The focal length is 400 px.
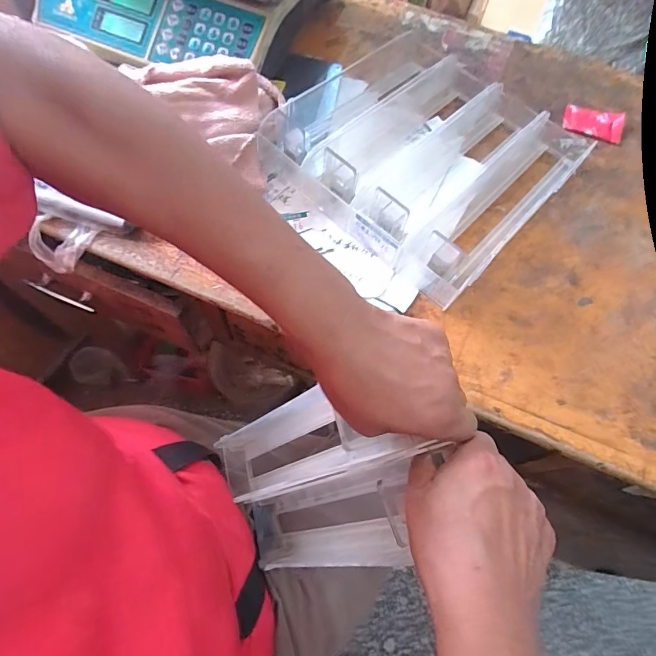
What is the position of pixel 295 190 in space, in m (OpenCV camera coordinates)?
(-0.035, -0.150, 0.442)

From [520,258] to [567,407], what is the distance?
162 mm

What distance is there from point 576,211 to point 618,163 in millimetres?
118

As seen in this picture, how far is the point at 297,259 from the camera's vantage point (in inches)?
8.46

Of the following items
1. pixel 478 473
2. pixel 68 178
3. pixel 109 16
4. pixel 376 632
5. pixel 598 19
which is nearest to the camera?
pixel 68 178

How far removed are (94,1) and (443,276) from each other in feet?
1.74

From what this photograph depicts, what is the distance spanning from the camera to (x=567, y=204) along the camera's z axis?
0.47 metres

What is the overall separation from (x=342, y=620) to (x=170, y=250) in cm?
40.6

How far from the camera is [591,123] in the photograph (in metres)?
0.55

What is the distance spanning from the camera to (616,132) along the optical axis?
1.769ft

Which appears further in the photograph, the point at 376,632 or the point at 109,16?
the point at 376,632

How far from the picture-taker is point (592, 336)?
393 mm

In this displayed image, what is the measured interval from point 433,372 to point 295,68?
50.1 cm

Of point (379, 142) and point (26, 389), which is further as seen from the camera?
point (379, 142)

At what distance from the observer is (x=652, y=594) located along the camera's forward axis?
3.282 feet

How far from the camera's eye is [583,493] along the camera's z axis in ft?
1.51

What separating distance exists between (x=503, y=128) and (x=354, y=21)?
29.4 centimetres

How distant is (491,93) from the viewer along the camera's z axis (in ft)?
1.58

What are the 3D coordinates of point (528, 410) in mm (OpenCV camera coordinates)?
(177, 73, 357)

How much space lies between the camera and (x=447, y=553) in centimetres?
20.6

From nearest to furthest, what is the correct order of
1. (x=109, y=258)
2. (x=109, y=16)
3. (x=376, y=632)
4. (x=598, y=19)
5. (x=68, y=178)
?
(x=68, y=178)
(x=109, y=258)
(x=109, y=16)
(x=376, y=632)
(x=598, y=19)

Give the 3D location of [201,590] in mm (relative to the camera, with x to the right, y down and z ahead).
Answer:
(-87, 180, 277)

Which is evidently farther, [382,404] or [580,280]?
[580,280]
